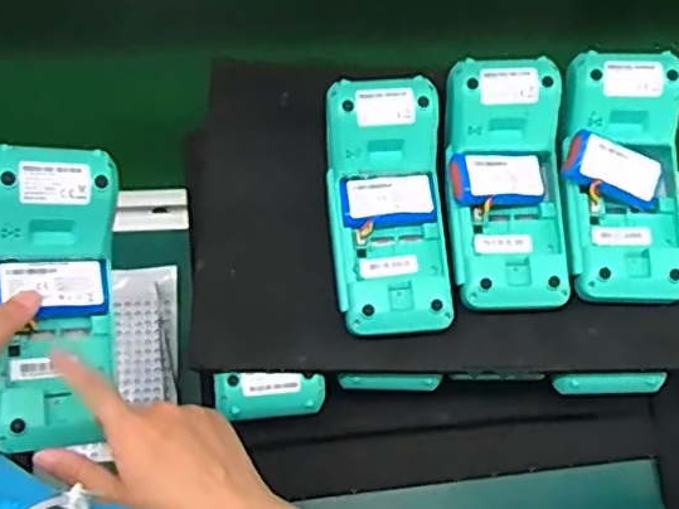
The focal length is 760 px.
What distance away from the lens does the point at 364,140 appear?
528 millimetres

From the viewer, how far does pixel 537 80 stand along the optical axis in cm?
53.2

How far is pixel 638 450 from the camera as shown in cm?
62.7

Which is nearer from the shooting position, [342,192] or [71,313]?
[71,313]

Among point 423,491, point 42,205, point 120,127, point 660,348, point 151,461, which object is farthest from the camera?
point 120,127

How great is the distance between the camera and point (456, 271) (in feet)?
1.73

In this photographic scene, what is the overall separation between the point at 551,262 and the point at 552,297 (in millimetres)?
25

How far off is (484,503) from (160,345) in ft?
0.99

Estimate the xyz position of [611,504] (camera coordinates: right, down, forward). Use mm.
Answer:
(219, 201, 615)

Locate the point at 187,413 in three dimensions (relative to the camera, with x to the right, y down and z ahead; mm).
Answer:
(-82, 86, 407)

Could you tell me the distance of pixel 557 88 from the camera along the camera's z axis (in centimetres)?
53.4

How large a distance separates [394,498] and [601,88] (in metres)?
0.35

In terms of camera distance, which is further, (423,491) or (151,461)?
(423,491)

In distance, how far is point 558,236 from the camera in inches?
21.14

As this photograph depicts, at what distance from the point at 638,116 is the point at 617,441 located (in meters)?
0.27

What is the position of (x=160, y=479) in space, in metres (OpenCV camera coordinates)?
(-0.090, 0.114, 0.382)

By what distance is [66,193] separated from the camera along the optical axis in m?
0.45

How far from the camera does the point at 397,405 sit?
600mm

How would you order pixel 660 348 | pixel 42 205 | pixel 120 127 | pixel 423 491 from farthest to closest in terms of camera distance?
1. pixel 120 127
2. pixel 423 491
3. pixel 660 348
4. pixel 42 205

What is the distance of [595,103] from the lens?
540mm

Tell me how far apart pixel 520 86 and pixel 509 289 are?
0.14 metres

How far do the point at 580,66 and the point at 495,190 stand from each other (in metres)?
0.11

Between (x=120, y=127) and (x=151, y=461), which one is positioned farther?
(x=120, y=127)
